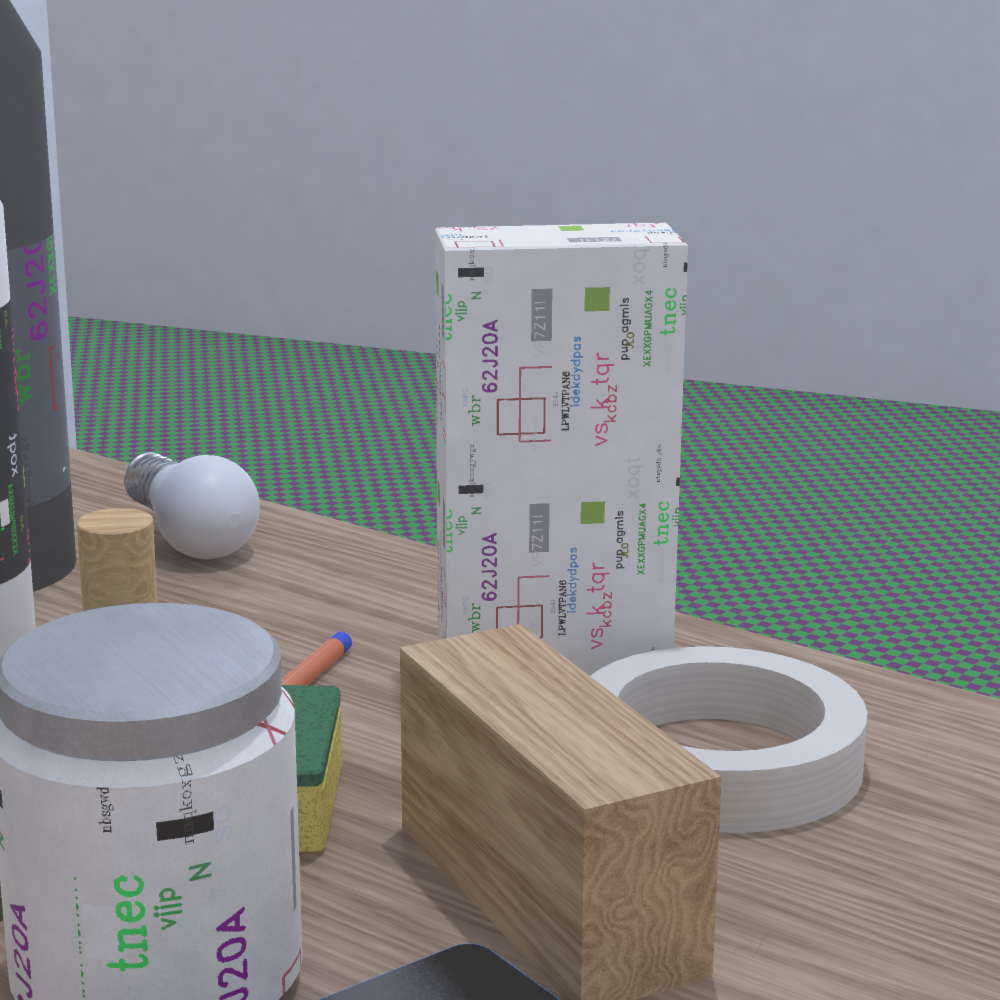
Tell me how far into the scene the spot at column 533, row 779 sits, measured from the camera. Tell me briefly. Around 24.1 in.
Is the box @ column 560, row 433 in front of the block @ column 560, row 814, as seen from the camera? Write 1 for yes and 0 for no. 0
How far from the camera would you say the spot at column 411, row 366 is? Tell me briefly. It's 144.7 in away.
How far does the bulb @ column 196, row 502 lie from the point of view of this shot? Tell me briefly. Approximately 36.5 in.
